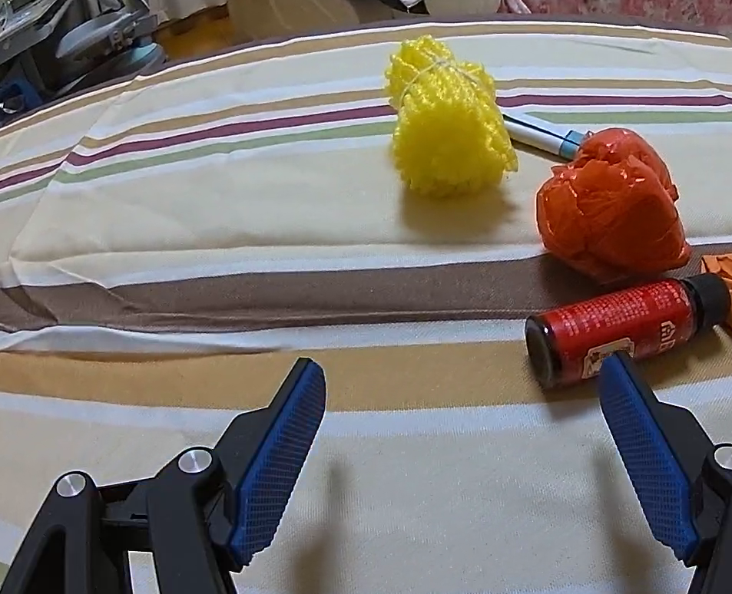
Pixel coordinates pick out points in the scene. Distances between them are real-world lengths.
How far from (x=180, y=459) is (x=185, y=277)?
4.80 inches

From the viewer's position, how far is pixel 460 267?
0.171 meters

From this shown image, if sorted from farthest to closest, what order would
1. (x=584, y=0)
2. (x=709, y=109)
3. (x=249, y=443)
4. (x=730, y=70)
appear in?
(x=584, y=0), (x=730, y=70), (x=709, y=109), (x=249, y=443)

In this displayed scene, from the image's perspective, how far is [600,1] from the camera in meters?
0.555

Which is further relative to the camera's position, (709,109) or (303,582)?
(709,109)

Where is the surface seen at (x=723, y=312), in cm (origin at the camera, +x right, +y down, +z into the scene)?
(11.5, 0.8, 12.2)

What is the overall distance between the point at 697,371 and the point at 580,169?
3.15 inches

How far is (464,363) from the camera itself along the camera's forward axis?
0.484 feet

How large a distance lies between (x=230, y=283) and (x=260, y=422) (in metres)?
0.098

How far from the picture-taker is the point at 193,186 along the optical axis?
0.231m

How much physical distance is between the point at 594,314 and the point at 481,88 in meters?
0.115

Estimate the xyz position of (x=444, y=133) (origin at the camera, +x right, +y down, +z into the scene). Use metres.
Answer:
(0.028, -0.060, 0.165)

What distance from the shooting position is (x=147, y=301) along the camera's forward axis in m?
0.186

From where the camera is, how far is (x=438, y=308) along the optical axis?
0.162 meters

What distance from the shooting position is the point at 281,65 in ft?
1.015

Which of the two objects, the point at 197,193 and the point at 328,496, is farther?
the point at 197,193

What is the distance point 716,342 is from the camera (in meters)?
0.130

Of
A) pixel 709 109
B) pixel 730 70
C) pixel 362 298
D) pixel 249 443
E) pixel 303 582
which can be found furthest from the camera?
pixel 730 70

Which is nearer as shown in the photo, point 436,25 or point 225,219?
point 225,219

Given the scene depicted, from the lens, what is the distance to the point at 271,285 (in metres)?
0.181

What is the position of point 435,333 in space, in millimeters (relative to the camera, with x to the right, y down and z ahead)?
(23, 12, 156)

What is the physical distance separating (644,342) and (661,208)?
42 millimetres

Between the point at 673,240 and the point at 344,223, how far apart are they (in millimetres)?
127
